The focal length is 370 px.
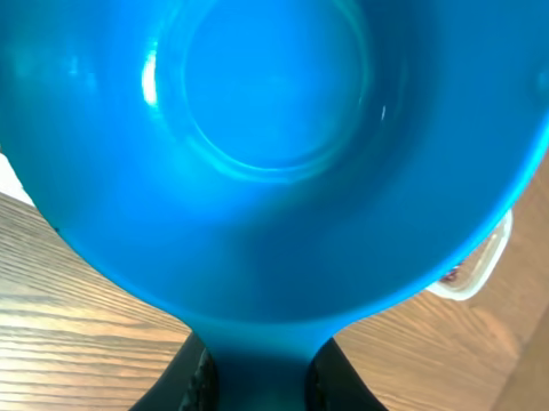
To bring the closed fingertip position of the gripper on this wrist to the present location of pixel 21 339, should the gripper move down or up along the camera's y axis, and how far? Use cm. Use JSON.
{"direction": "down", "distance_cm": 5.8}

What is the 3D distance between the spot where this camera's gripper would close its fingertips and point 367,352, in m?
0.402

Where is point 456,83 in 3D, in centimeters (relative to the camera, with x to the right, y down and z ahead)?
(3.8, -2.6, 7.8)

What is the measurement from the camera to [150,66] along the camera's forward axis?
0.089 m

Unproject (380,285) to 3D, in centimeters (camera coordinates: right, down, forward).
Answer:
(1.9, 1.5, 6.9)

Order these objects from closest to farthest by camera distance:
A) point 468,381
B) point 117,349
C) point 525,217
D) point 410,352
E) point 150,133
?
point 150,133 → point 117,349 → point 410,352 → point 525,217 → point 468,381

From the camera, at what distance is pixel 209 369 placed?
0.232 ft

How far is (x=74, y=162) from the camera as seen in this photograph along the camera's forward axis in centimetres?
7.7

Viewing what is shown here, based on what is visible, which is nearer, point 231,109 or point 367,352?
point 231,109

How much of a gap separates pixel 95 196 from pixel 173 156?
0.022 metres

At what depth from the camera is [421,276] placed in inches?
2.59

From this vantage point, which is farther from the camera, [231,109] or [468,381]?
[468,381]

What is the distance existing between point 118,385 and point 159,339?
47 mm

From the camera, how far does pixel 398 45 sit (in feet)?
0.281

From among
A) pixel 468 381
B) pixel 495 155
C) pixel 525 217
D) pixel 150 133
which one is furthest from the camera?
pixel 468 381

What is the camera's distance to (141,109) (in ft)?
0.295

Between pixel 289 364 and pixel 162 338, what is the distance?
267 millimetres

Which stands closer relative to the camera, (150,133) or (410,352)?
(150,133)

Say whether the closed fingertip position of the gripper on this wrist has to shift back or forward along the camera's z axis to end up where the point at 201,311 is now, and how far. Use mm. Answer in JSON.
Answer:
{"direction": "back", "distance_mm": 25}

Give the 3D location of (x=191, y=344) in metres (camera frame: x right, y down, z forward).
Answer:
(-0.017, 0.029, 0.077)

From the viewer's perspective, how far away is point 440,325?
523 mm

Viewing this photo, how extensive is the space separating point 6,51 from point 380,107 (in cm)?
7.8

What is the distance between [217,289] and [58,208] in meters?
0.035

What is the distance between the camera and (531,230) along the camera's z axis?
1.924 feet

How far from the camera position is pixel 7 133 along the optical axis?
0.214 ft

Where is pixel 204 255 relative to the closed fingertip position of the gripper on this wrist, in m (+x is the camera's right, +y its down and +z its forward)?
(-0.014, -0.023, -0.011)

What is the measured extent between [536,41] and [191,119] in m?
0.073
